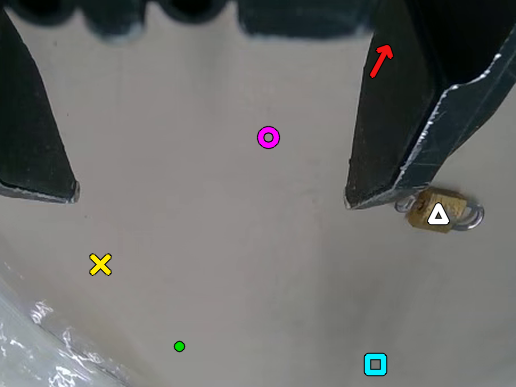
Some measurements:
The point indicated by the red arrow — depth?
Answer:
72 mm
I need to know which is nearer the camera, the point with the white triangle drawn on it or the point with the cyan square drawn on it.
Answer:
The point with the white triangle drawn on it
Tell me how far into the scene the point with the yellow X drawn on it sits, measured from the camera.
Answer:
246 mm
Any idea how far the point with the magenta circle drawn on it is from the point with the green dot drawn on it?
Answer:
163 mm
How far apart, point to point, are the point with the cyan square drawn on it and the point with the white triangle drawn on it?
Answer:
147 mm
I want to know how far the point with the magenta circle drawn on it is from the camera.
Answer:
211 mm
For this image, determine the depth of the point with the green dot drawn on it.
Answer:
294 mm
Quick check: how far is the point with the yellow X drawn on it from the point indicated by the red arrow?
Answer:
214 mm
